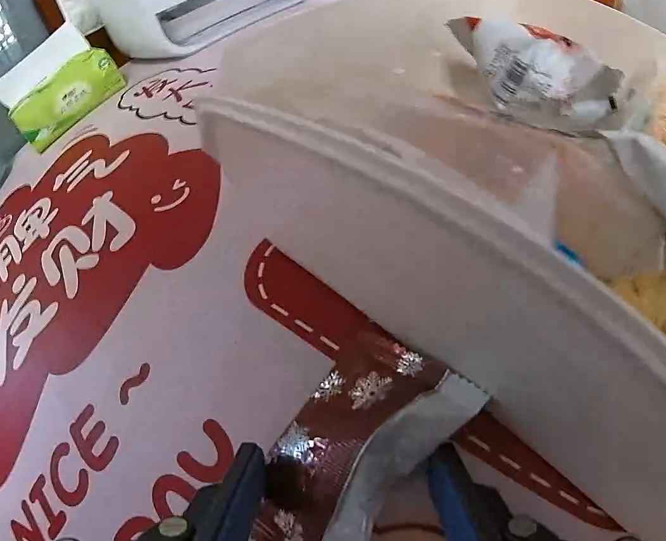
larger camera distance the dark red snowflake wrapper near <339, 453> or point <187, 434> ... Point <187, 434>.
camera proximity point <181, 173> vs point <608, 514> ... Point <608, 514>.
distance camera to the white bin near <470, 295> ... 7.5 cm.
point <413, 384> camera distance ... 11.1 cm.
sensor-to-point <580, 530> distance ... 8.9 cm.
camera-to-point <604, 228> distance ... 9.4 cm.
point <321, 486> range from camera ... 10.0 cm.
